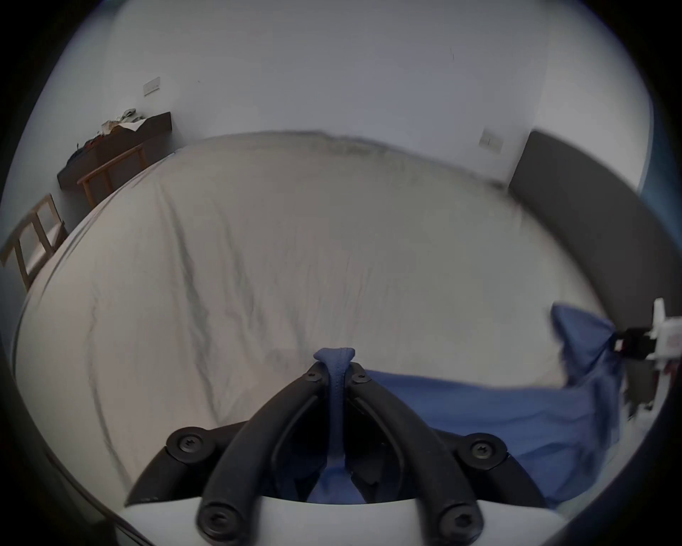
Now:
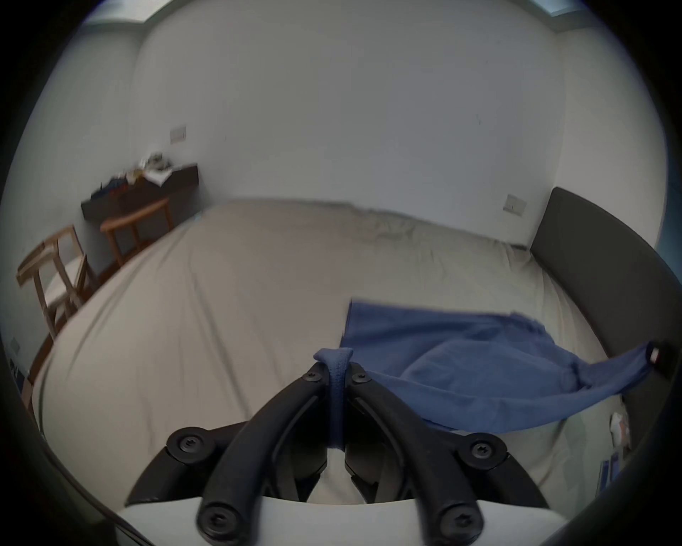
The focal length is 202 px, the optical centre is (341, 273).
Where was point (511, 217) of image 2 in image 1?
[488, 153]
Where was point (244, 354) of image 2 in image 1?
[201, 222]
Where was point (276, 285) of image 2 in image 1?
[243, 177]
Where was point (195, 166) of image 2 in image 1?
[168, 114]
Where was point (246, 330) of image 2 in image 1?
[207, 207]
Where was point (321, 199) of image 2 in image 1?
[293, 130]
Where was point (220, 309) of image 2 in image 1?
[185, 199]
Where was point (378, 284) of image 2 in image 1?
[346, 176]
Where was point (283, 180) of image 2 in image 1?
[256, 114]
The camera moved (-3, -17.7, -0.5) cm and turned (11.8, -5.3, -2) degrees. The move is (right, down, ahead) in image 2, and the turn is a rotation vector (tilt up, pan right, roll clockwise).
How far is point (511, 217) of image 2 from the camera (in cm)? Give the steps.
In image 1: (488, 153)
Lens distortion: too large to triangulate
Depth by eye ≈ 93.0 cm
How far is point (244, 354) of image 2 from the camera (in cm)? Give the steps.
In image 1: (201, 222)
Lens distortion: too large to triangulate
Depth by eye ≈ 32.0 cm
